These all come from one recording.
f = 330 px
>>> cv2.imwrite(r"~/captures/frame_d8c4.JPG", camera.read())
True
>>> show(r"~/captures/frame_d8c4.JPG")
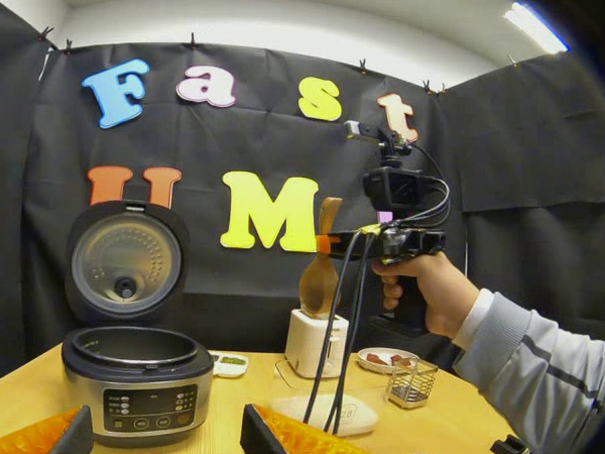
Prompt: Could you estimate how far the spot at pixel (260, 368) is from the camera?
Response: 75.5 cm.

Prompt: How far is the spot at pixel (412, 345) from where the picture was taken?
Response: 108.0 cm.

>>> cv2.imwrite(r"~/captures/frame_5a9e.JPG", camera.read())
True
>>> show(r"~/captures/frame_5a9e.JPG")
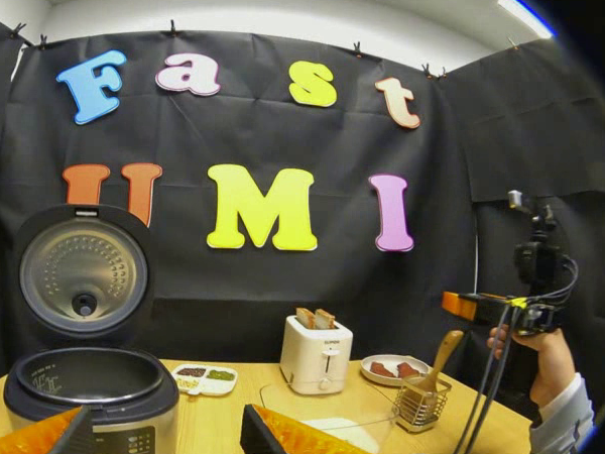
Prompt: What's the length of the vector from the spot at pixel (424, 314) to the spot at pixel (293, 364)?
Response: 55.7 cm.

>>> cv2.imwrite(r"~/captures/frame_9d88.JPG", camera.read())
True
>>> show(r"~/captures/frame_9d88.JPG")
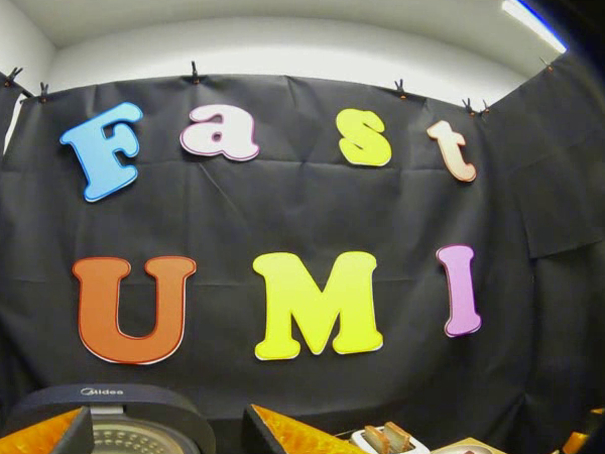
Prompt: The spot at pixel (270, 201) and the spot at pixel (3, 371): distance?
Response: 87.4 cm.

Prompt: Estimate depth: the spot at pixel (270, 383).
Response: 66.5 cm.

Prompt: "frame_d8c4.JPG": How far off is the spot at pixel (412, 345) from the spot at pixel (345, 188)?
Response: 68.4 cm.

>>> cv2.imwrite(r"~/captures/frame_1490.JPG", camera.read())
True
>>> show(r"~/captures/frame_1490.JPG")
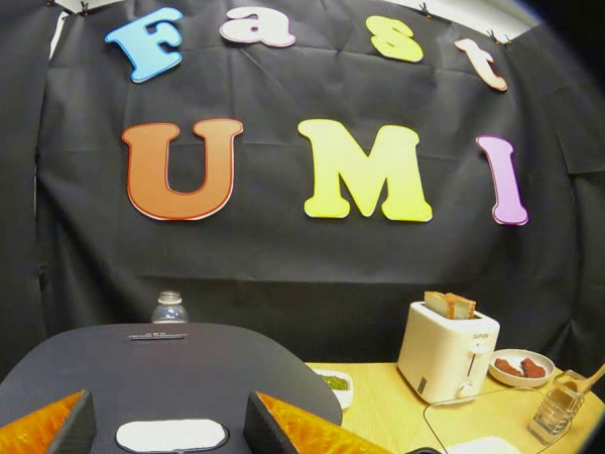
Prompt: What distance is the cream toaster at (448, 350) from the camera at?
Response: 44.0 cm.

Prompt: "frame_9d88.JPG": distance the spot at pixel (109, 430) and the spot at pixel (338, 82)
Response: 119.2 cm.

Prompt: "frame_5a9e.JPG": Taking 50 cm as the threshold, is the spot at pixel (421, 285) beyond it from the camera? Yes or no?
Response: Yes.

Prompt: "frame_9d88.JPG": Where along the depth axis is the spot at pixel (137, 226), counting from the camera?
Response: 71.1 cm.

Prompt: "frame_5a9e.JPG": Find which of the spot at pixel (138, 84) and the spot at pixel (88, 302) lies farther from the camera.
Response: The spot at pixel (138, 84).

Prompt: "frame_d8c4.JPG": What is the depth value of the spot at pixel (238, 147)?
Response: 107.0 cm.

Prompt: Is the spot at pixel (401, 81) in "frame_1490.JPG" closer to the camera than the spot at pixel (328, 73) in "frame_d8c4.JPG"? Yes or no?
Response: Yes.

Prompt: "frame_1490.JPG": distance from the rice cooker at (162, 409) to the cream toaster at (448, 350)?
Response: 44.7 cm.

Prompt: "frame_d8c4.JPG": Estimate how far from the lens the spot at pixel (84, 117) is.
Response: 89.5 cm.

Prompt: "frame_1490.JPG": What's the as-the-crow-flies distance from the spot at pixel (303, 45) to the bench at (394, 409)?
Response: 99.4 cm.

